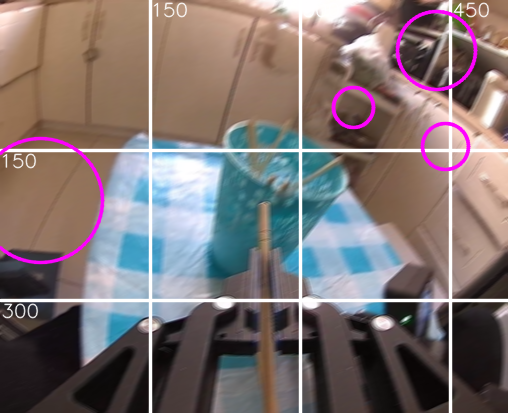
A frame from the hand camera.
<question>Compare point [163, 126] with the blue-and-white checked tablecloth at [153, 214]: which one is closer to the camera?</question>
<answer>blue-and-white checked tablecloth at [153, 214]</answer>
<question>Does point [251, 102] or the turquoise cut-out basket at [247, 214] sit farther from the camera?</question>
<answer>point [251, 102]</answer>
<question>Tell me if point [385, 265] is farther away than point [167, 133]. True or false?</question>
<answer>false</answer>
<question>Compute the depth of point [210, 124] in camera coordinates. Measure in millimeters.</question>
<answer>1128</answer>
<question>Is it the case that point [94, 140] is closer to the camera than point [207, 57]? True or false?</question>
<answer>false</answer>
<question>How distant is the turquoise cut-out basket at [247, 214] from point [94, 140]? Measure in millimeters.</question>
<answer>1221</answer>
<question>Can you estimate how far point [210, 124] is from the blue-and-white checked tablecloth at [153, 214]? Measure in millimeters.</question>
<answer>914</answer>
